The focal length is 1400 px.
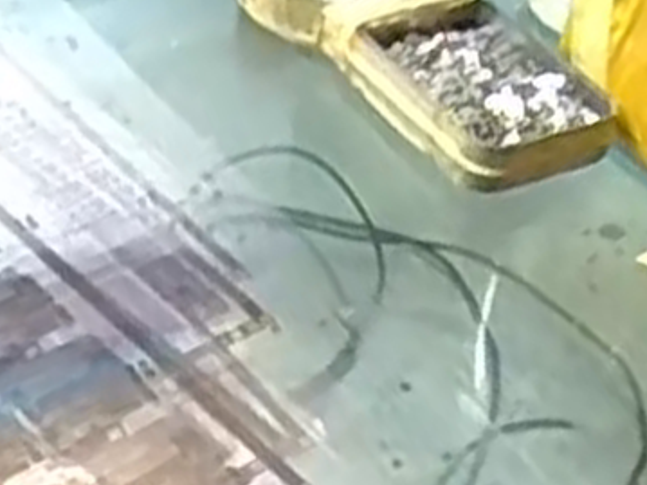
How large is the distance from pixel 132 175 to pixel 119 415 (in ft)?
0.36

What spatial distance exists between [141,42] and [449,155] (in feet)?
1.40

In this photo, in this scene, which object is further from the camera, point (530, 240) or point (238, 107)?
point (238, 107)

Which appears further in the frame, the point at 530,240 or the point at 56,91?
the point at 530,240

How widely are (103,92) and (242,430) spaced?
169 mm

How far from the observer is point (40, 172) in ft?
1.46

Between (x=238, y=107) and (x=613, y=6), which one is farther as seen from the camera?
(x=238, y=107)

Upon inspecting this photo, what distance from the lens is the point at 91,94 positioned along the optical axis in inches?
19.17

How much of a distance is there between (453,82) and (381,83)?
2.5 cm

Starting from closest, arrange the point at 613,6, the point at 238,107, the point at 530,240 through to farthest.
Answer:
the point at 613,6 < the point at 530,240 < the point at 238,107

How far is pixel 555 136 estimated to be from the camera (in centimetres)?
46.6

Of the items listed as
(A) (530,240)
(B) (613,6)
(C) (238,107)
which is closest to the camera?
(B) (613,6)

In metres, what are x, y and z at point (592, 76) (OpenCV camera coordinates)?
(0.093, -0.057, 0.494)

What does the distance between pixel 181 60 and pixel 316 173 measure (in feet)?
0.63

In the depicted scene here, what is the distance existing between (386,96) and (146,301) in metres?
0.14

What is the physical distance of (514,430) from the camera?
2.053 ft

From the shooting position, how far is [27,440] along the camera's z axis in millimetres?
355

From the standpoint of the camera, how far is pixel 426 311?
68.5 centimetres

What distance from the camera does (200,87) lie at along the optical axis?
0.83 m

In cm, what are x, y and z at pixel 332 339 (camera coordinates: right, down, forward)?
(0.4, 4.5, 64.7)

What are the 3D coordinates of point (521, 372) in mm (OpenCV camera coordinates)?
(92, 60, 652)

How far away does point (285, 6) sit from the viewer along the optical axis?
526 millimetres

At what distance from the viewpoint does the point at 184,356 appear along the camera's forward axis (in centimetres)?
38.6
